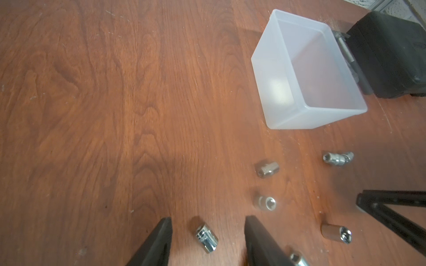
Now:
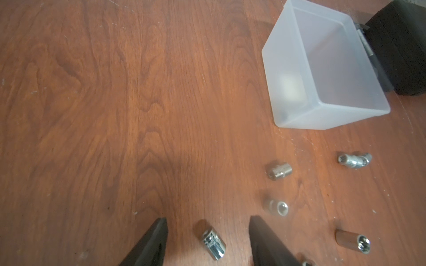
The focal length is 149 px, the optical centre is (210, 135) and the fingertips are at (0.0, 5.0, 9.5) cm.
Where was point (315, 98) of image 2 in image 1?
[301, 102]
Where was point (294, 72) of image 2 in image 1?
[282, 78]
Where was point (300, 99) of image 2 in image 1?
[288, 103]
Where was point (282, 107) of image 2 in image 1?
[272, 110]
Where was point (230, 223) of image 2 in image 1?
[222, 219]
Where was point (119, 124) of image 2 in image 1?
[116, 127]
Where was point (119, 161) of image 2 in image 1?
[116, 162]
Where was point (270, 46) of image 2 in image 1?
[259, 54]
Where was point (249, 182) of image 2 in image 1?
[240, 180]
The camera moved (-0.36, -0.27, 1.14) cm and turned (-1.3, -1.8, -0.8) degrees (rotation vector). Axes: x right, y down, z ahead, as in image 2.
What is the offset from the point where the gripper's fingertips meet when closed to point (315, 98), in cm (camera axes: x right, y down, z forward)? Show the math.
In image 1: (301, 102)
Lens distortion: small
Without the rotation = (301, 102) rotated by (1.3, 1.8, 0.8) degrees = (309, 99)
Parallax in x = 309 - 315 = -6 px, too small to triangulate
Depth ≈ 14.5 cm
Right of the camera ≈ 10.3 cm
Down from the camera ≈ -3.4 cm
From the fingertips = (right, down, depth) - fingertips = (10.3, -3.4, 14.5) - (0.0, 5.0, 9.5) = (10.3, -8.4, 5.0) cm
Between the fingers? no
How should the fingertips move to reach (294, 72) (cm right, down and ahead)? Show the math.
In image 1: (282, 78)
Lens distortion: small
Without the rotation = (282, 78) rotated by (1.3, 1.8, 0.8) degrees = (289, 74)
Parallax in x = 289 - 294 = -5 px, too small to triangulate
Depth ≈ 17.3 cm
Right of the camera ≈ 9.8 cm
Down from the camera ≈ -6.9 cm
From the fingertips = (right, down, depth) - fingertips = (9.8, -6.9, 17.3) - (0.0, 5.0, 9.5) = (9.8, -11.9, 7.8) cm
Between the fingers? no
